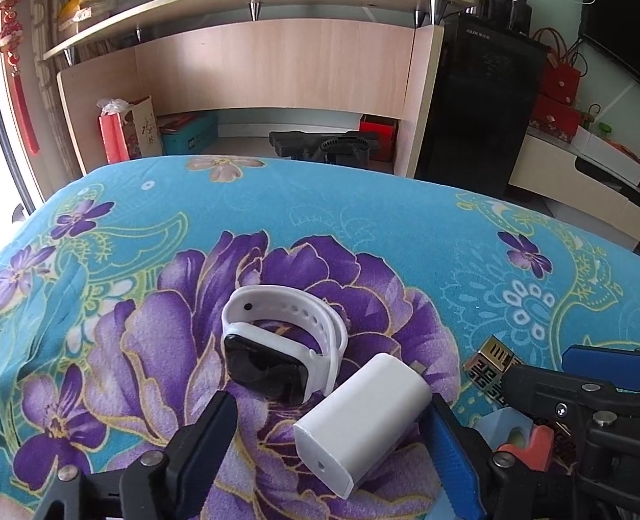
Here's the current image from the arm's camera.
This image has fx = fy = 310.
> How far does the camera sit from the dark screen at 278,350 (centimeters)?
10.9 centimeters.
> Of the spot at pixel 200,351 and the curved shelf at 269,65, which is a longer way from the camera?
The curved shelf at 269,65.
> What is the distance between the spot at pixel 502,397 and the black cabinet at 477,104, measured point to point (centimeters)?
107.7 centimeters.
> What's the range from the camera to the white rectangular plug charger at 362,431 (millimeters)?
82 millimeters.
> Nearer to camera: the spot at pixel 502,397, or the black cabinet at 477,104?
The spot at pixel 502,397.
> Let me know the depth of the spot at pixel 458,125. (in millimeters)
958 millimeters.
